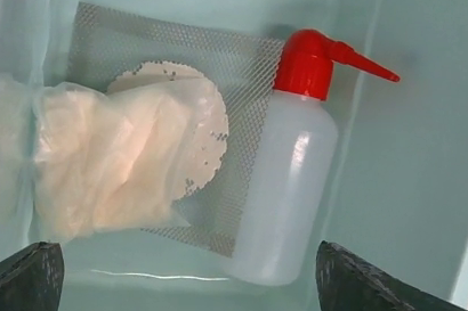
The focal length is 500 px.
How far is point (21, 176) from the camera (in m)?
0.24
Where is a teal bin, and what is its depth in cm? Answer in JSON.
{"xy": [445, 142], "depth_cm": 22.6}
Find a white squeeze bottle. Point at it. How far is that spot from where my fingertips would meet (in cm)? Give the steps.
Where the fingertips would meet: pixel (188, 254), depth ≈ 14.9 cm
White squeeze bottle: pixel (284, 189), depth ≈ 28.8 cm
Forward = object depth − fingertip depth = 28.8 − 14.9 = 13.9 cm
Right of the fingertips ≈ 5.4 cm
Down from the fingertips ≈ -2.0 cm
Straight-line distance = √(forward² + right² + down²) = √(13.9² + 5.4² + (-2.0)²) = 15.0 cm
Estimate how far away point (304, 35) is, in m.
0.28
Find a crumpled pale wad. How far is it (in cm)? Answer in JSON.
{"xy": [103, 158], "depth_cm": 27.0}
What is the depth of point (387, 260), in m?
0.26
